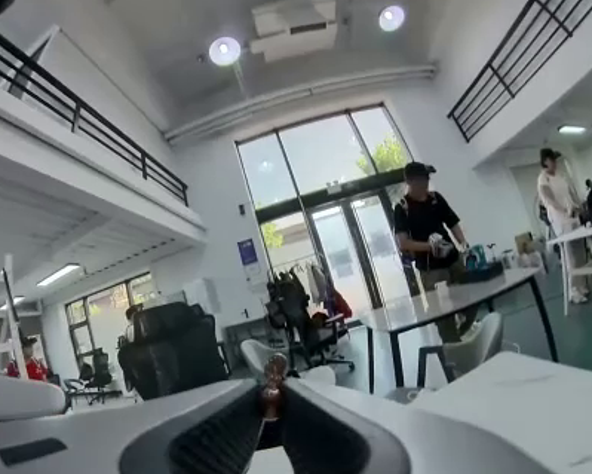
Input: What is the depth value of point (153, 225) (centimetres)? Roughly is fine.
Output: around 256 cm
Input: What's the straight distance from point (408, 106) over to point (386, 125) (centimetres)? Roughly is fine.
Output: around 67 cm
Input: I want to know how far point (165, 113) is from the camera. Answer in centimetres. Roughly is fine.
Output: around 402 cm
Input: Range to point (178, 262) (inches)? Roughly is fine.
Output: around 154 in
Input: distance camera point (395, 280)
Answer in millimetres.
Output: around 3916 mm
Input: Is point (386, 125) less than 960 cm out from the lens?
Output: yes
